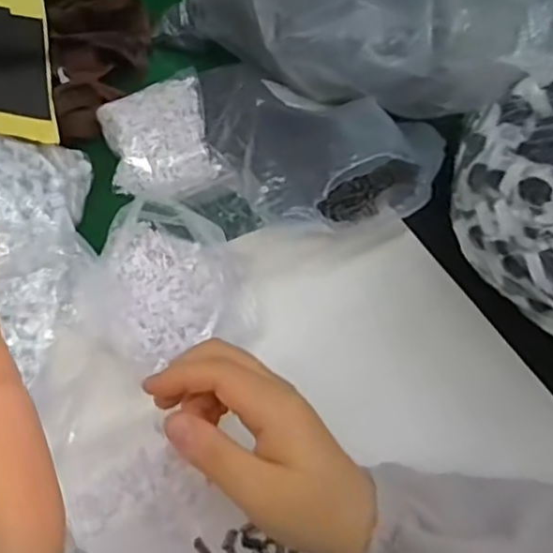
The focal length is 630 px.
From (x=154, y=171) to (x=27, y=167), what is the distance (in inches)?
4.12

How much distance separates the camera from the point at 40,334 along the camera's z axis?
403mm

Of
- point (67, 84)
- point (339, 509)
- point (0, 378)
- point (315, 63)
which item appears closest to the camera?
point (0, 378)

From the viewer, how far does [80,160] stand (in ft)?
1.61

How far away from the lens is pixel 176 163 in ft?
1.61

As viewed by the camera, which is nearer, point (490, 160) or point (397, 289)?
point (490, 160)

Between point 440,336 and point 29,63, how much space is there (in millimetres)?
387

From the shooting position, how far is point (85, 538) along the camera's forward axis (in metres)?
0.38

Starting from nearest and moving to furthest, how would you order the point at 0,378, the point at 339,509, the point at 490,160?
the point at 0,378
the point at 339,509
the point at 490,160

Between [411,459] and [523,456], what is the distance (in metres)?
0.07

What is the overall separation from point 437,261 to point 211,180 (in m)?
0.18

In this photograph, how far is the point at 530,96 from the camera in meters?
0.40

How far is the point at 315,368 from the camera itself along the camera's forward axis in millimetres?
477

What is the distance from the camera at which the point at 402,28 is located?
462mm

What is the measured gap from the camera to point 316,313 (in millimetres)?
484

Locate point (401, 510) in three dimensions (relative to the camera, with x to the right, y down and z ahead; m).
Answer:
(0.055, 0.108, 0.347)

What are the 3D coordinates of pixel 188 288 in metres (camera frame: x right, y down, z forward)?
(-0.063, 0.007, 0.448)

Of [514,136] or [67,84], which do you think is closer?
[514,136]

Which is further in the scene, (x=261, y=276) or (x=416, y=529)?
(x=261, y=276)

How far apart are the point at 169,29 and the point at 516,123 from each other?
346mm

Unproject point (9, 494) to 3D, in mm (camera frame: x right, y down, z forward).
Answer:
(-80, 64, 188)

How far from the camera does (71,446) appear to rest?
1.288ft

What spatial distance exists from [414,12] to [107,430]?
0.36 metres
